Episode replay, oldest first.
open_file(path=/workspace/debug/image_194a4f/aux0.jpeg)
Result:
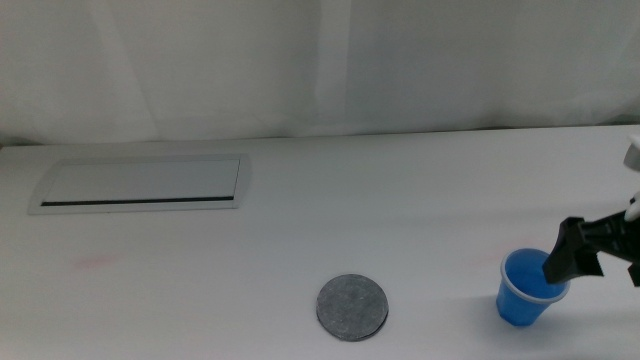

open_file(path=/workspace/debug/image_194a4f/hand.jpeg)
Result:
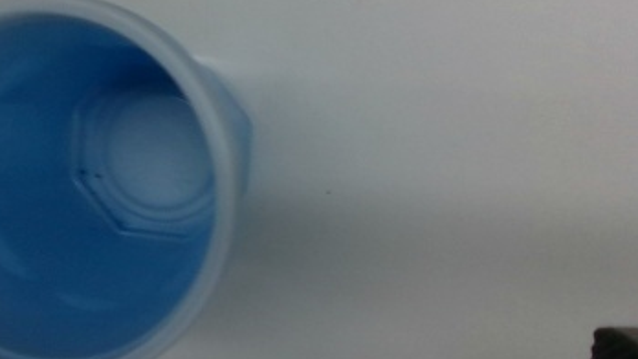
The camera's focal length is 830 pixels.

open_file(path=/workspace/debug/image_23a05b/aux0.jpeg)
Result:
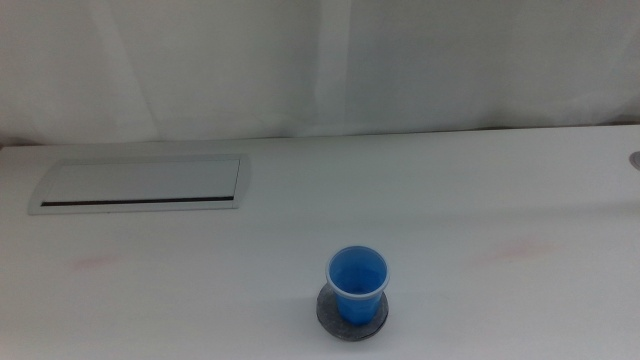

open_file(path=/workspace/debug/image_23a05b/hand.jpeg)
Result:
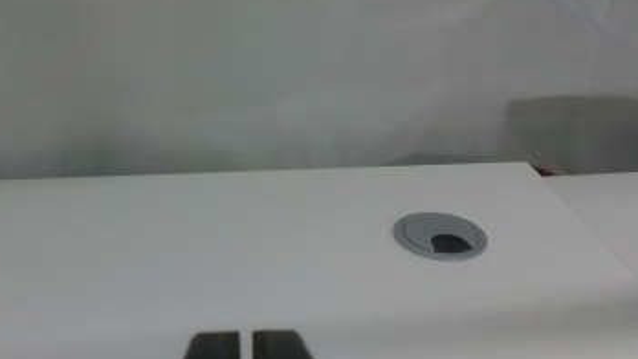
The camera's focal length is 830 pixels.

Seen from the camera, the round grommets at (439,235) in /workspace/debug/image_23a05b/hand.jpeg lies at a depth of 55.6 cm.
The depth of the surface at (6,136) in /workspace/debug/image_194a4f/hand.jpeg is 19.2 cm.
